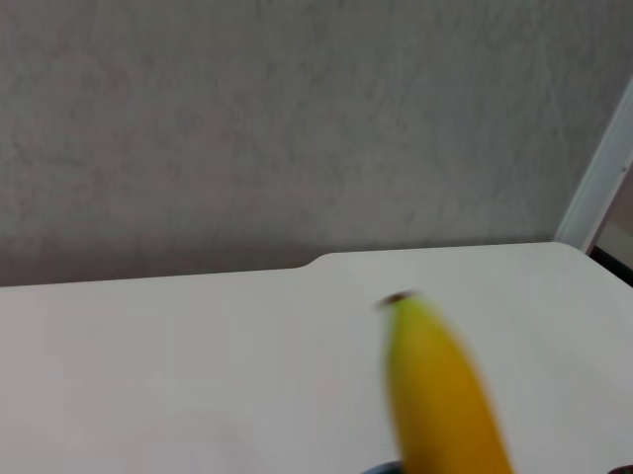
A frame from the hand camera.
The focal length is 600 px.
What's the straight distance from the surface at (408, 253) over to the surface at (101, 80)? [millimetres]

383

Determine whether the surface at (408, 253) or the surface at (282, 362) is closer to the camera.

surface at (282, 362)

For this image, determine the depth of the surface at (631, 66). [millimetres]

702

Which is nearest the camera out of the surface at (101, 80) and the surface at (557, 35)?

surface at (101, 80)

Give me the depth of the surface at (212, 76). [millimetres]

510

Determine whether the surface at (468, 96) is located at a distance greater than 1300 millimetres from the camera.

no

